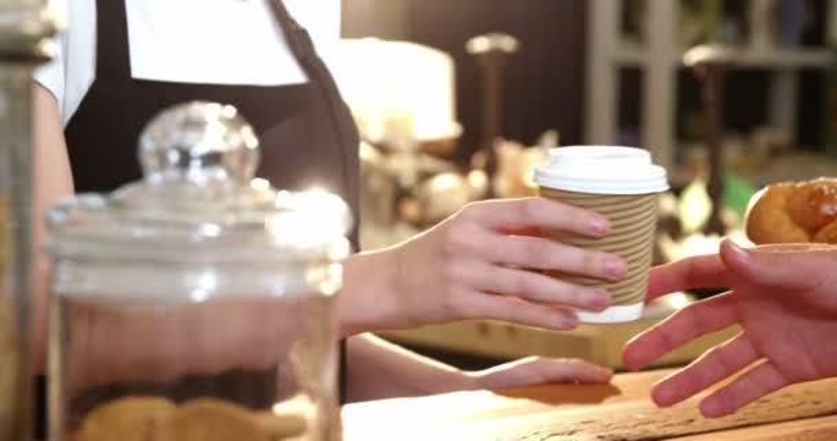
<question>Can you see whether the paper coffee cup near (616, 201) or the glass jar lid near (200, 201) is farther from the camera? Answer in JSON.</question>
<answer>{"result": "paper coffee cup"}</answer>
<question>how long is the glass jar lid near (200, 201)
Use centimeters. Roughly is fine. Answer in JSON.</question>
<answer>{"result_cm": 15}</answer>
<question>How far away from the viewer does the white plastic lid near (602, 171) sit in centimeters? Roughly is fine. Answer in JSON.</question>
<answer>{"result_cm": 126}</answer>
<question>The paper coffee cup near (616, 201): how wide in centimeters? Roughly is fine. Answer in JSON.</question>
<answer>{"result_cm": 8}</answer>
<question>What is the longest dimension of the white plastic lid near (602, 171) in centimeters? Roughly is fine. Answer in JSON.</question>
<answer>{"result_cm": 9}</answer>
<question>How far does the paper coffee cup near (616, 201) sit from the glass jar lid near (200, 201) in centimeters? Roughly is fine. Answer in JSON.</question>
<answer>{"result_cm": 38}</answer>
